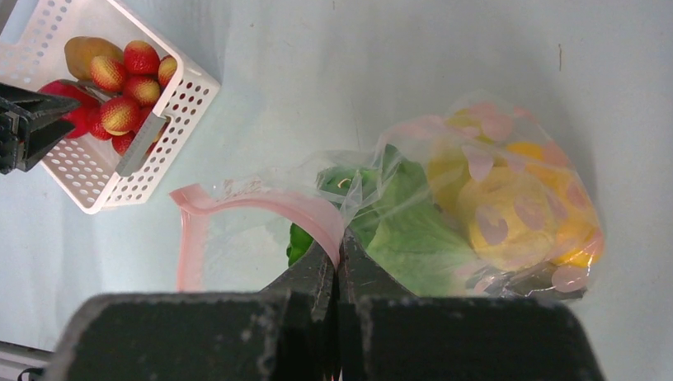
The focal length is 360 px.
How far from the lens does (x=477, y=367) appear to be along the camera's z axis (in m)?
0.031

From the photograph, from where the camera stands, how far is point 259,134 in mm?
429

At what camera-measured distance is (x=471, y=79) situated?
35.5 centimetres

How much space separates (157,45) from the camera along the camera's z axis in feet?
1.547

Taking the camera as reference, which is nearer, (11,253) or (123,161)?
(123,161)

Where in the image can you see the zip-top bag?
[481,215]

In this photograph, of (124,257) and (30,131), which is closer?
(30,131)

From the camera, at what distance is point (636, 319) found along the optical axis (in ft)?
1.020

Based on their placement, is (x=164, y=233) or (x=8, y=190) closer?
(x=164, y=233)

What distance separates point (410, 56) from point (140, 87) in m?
0.302

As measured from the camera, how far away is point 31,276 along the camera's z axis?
1.802ft

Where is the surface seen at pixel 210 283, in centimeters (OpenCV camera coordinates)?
(-15.7, 11.6, 44.2)

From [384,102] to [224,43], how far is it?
8.73 inches

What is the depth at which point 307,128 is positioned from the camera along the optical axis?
0.410 meters

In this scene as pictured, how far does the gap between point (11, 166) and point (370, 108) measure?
1.268 ft

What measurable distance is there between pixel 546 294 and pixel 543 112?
16.8cm

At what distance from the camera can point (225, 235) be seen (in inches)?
17.36

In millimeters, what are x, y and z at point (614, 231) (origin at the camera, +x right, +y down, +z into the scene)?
(252, 37, 316)
